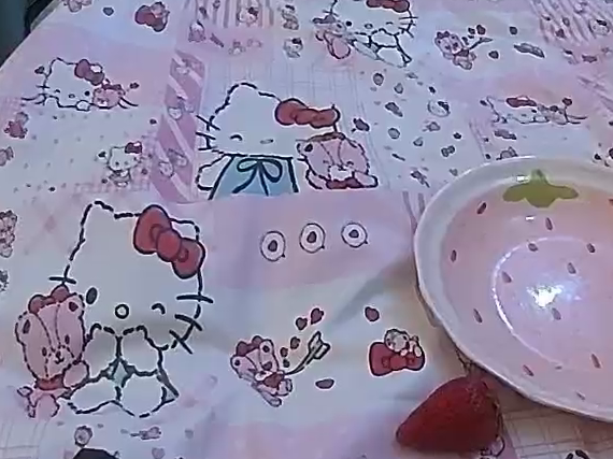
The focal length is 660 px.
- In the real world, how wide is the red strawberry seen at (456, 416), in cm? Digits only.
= 3.9
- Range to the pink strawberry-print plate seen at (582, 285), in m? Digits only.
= 0.385
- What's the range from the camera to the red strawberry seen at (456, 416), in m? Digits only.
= 0.281
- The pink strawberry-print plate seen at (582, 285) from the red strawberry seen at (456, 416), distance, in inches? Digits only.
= 5.7
